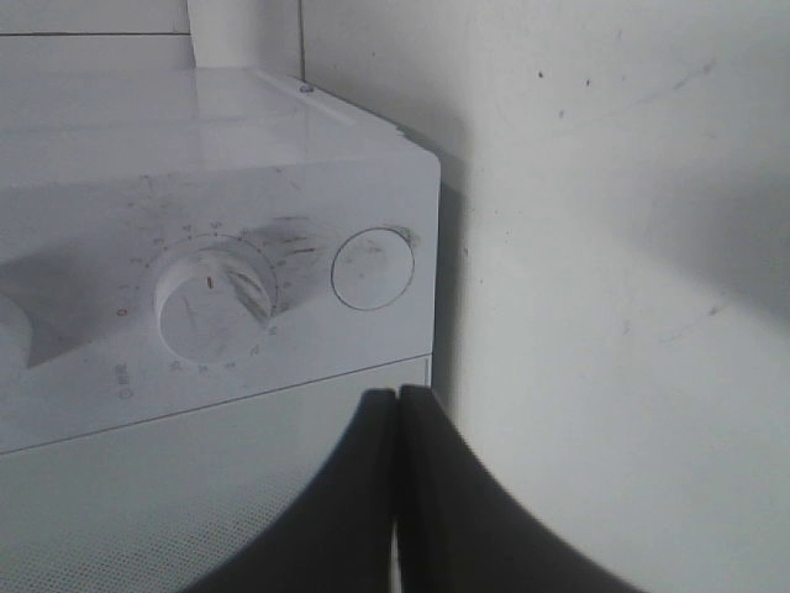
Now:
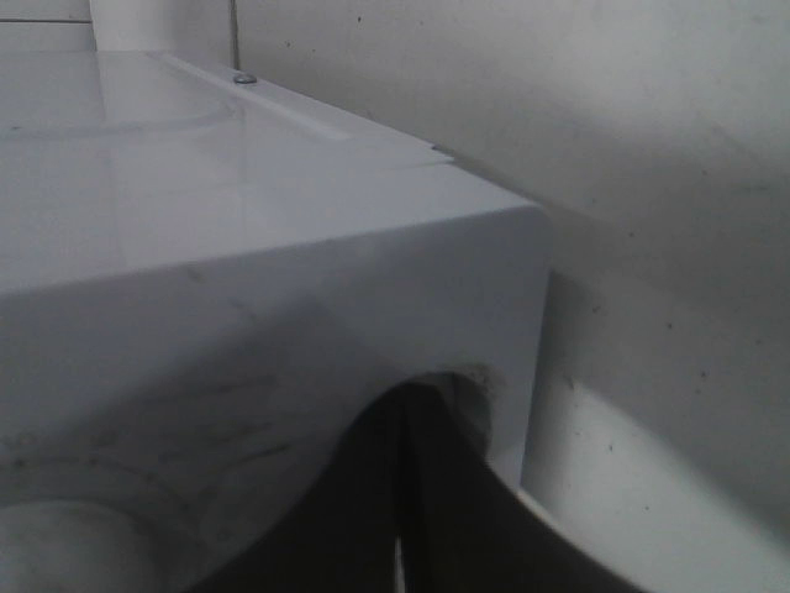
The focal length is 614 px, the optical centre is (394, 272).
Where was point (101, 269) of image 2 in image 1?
[246, 165]
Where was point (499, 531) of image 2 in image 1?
on the gripper
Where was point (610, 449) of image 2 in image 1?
[479, 282]
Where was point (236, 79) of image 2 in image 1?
[301, 89]
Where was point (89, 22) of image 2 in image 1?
[188, 34]
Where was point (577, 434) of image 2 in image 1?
[468, 279]
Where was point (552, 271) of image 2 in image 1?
[456, 192]
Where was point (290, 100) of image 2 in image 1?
[331, 102]
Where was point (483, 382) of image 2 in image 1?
[407, 237]
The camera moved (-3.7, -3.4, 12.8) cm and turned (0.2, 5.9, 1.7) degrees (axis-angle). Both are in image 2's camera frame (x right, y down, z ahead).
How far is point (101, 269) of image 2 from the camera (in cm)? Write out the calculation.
In image 1: (246, 165)
Lens distortion: small
Without the rotation = (246, 165) rotated by (-0.2, -5.9, -1.7) degrees = (174, 169)
Shift in y = 169 - 269 = -100 px
Pixels from centre = 169 - 272 = -103 px
Depth = (focal length × move down - pixels from centre × move ahead) / shift = (614 × (-3.4) - (-103) × 12.8) / (-100) = (-2087.6 - (-1318.4)) / (-100) = -769.2 / (-100) = 7.7 cm
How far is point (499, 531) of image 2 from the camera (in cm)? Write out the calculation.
In image 1: it moves with the camera, so can't triangulate
Depth by eye ≈ 7.1 cm
